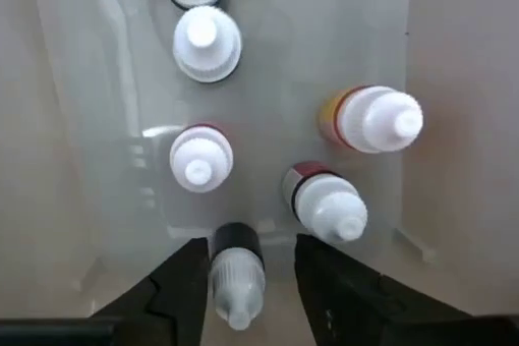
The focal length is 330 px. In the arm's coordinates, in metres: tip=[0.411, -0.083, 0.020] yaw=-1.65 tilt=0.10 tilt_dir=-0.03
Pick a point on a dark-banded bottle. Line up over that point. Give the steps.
Dark-banded bottle: at (236, 275)
Going straight down, the gripper lands at: (248, 242)
Gap right in the picture ≈ -0.004 m
Gap up in the picture ≈ -0.005 m
Picture right, in the arm's axes = (cos(yaw), sin(yaw)) = (cos(-1.65), sin(-1.65)) = (-0.079, -0.997)
Picture up, in the arm's axes = (-sin(yaw), cos(yaw)) = (0.997, -0.079)
Move = gap right × picture right + gap up × picture up = -0.004 × (-0.079, -0.997) + (-0.005) × (0.997, -0.079) = (-0.005, 0.004) m
Target = tip + move = (0.411, -0.083) + (-0.005, 0.004) = (0.406, -0.079) m
Length of the move = √((-0.005)² + 0.004²) = 0.006 m
Lined up already (within 0.02 m)? 0.006 < 0.02, so yes
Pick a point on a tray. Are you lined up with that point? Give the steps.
Tray: at (95, 153)
Going straight down, the gripper lands at: (248, 242)
Gap right in the picture ≈ -0.057 m
Gap up in the picture ≈ 0.028 m
Picture right, in the arm's axes = (cos(yaw), sin(yaw)) = (cos(-1.65), sin(-1.65)) = (-0.079, -0.997)
Picture up, in the arm's axes = (-sin(yaw), cos(yaw)) = (0.997, -0.079)
Move = gap right × picture right + gap up × picture up = -0.057 × (-0.079, -0.997) + 0.028 × (0.997, -0.079) = (0.032, 0.055) m
Target = tip + move = (0.411, -0.083) + (0.032, 0.055) = (0.443, -0.028) m
Length of the move = √(0.032² + 0.055²) = 0.064 m
Lined up (within 0.02 m)? 0.064 ≥ 0.02, so no
